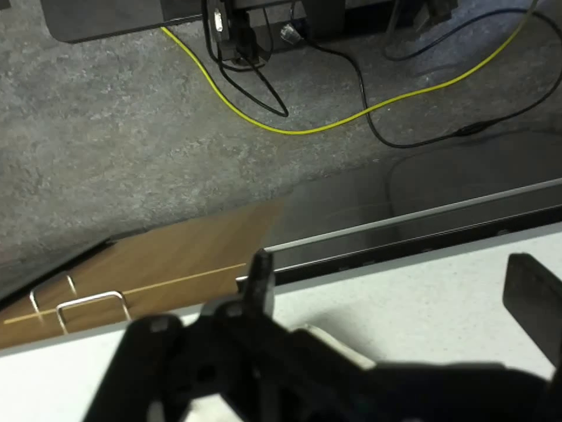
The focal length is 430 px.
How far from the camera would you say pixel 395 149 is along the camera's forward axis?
1.275 meters

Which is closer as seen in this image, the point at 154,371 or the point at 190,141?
the point at 154,371

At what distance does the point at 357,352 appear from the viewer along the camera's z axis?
1.545 feet

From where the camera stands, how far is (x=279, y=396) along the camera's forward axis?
9.6cm

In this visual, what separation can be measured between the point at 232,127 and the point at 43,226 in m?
0.732

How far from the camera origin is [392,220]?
554 millimetres

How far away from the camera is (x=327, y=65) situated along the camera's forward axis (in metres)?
1.260

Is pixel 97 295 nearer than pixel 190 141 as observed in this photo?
Yes

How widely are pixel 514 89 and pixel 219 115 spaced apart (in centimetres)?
87.0

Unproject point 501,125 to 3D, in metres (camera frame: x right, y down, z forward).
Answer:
(0.643, -0.251, 1.221)

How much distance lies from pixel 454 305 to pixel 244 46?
0.365 metres

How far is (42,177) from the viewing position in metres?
1.442

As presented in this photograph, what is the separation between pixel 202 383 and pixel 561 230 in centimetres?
41.7

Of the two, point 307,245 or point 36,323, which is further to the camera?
point 36,323

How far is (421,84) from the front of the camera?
48.37 inches

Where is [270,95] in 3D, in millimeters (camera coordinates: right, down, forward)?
(-31, -348, 1296)

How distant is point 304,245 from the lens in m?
0.558
